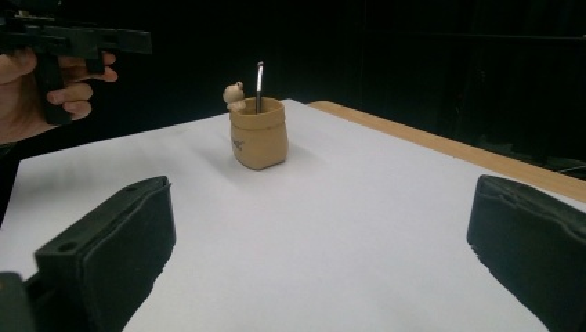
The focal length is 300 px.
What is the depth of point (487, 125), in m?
1.728
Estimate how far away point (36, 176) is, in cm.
40.2
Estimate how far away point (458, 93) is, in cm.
142.5
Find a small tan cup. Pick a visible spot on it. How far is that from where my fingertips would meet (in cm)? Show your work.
Where the fingertips would meet: pixel (316, 183), depth: about 11.2 cm
Small tan cup: pixel (257, 129), depth: about 37.3 cm
Ahead = object depth - fingertip depth = 37.3 - 11.2 = 26.1 cm
Right of the fingertips: about -5.2 cm
Down from the fingertips: about -5.2 cm
Straight-line distance = sqrt(ahead^2 + right^2 + down^2) = sqrt(26.1^2 + (-5.2)^2 + (-5.2)^2) = 27.1 cm
